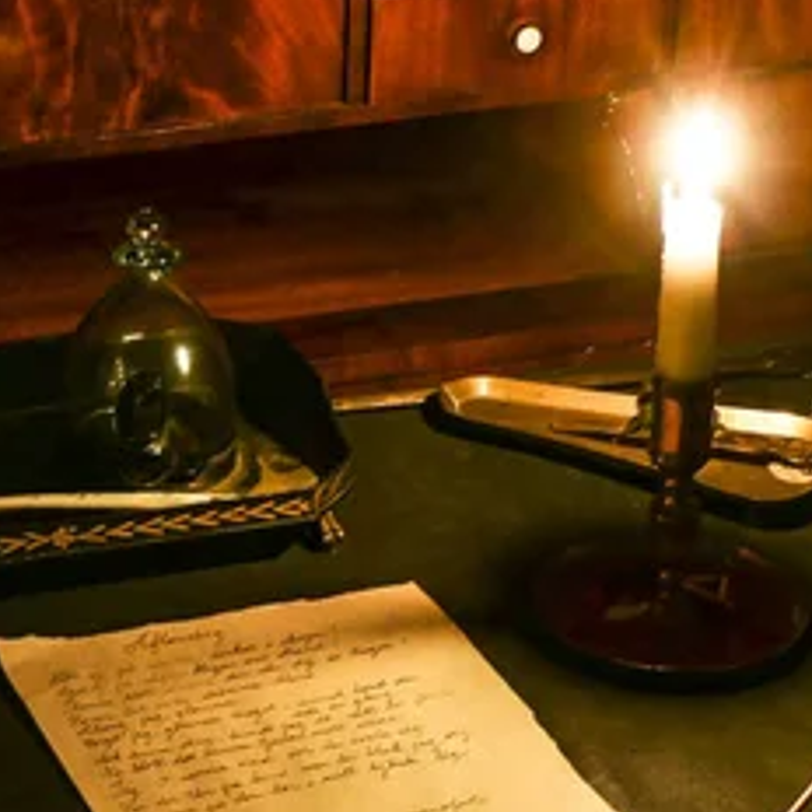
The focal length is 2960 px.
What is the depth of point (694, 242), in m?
1.645
